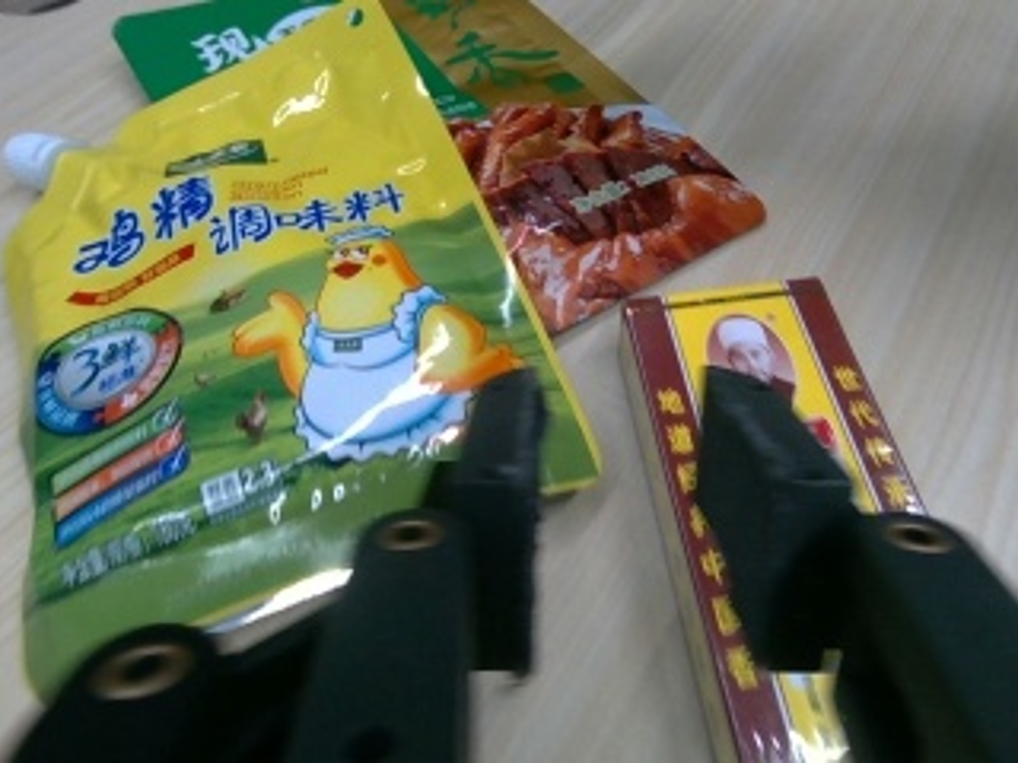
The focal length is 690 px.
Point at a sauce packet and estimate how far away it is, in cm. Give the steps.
Location: (271, 309)
Edge pixels: (26, 422), (495, 232)
Apparent size = √((495 − 26)² + (422 − 232)²) = 506 px
Real size ≈ 13.7 cm
Depth = focal length × real size ÷ apparent size = 690 × 13.7 ÷ 506 = 18.7 cm
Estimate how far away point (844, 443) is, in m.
0.17
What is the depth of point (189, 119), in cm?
24.9
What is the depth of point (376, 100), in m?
0.25
